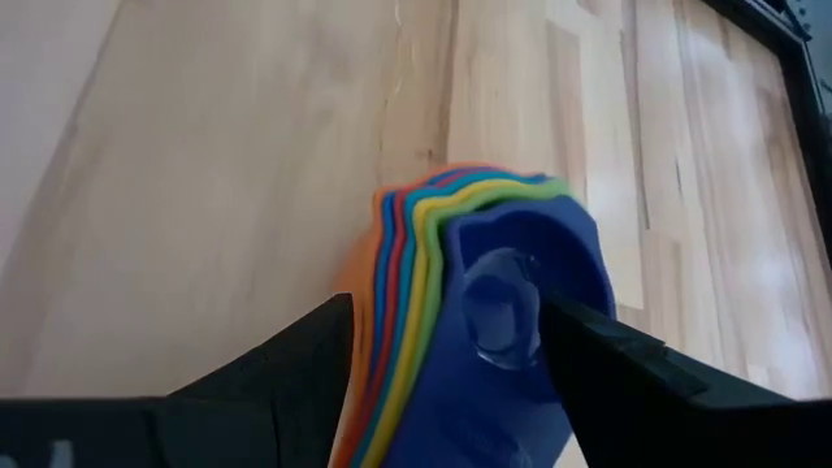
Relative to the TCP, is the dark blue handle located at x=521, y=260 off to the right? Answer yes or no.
yes
